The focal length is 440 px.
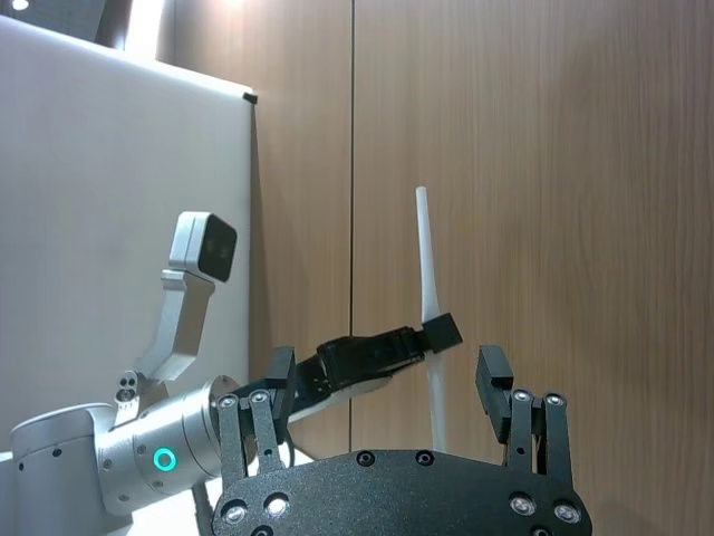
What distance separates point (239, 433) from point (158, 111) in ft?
2.516

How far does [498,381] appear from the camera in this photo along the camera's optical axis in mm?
163

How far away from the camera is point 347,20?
0.625 metres

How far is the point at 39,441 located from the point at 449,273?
377 millimetres

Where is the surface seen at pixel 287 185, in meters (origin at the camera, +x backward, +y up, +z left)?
(-0.767, 0.143, 0.126)

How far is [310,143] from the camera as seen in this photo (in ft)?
2.315

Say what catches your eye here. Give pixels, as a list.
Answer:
- straw (427, 268)

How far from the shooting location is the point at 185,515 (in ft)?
1.746

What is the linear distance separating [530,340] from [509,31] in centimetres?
29.6

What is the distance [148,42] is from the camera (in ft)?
3.876

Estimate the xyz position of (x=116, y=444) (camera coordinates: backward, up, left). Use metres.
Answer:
(-0.256, -0.104, 0.143)

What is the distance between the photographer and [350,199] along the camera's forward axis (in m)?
0.623

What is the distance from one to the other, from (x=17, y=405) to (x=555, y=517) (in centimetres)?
78.9

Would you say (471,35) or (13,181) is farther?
(13,181)

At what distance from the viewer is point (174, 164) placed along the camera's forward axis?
0.783 meters

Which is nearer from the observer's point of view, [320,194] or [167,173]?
[320,194]

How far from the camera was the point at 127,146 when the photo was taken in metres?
0.732

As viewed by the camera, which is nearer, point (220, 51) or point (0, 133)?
point (0, 133)
